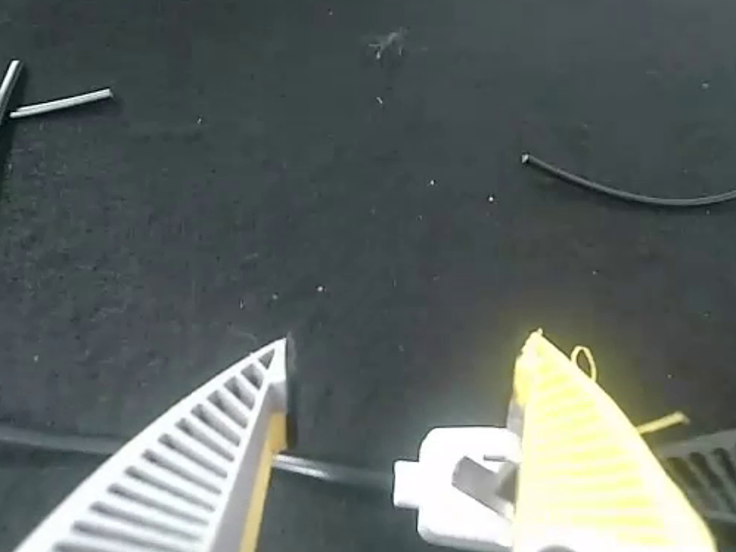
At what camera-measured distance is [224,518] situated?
0.084m

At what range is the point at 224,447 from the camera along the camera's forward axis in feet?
0.310

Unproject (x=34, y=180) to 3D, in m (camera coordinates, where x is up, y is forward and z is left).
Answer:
(0.034, 0.238, 0.119)

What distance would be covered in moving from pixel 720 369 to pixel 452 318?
0.090 meters

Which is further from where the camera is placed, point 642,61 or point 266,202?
point 642,61

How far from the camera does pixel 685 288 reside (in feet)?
0.792

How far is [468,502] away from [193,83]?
7.58 inches

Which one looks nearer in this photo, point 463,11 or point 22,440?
point 22,440

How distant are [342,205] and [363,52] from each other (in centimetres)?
8.5

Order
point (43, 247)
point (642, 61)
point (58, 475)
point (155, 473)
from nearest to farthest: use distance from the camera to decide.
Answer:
point (155, 473)
point (58, 475)
point (43, 247)
point (642, 61)

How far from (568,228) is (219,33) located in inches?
6.65

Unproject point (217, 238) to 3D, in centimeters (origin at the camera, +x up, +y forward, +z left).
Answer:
(1.3, 23.3, 5.2)

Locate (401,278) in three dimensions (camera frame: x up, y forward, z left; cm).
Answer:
(-0.1, 23.2, -1.2)

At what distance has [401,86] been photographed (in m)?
0.282

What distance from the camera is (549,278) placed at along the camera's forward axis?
238 mm

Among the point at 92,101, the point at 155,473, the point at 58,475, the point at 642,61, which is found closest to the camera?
the point at 155,473

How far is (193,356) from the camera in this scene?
0.688 ft

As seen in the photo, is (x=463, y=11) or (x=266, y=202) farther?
(x=463, y=11)

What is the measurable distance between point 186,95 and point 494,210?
0.131 metres

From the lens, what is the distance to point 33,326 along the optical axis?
210 mm

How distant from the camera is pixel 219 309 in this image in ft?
0.719

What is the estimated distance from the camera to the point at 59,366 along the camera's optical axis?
20.4 centimetres

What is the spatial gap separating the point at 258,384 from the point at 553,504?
5.1 centimetres
